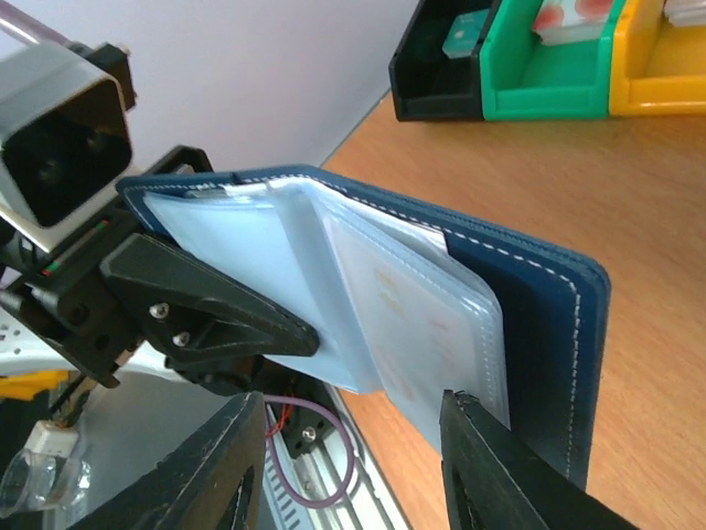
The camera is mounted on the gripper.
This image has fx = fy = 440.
### Looking at this photo, what's the depth of the spot at pixel <96, 213>?
about 174 millimeters

### Looking at this photo, what's the depth of the spot at pixel <600, 292>?
about 65 millimeters

### Looking at this photo, what's the depth of the spot at pixel <284, 426>?
about 477 millimeters

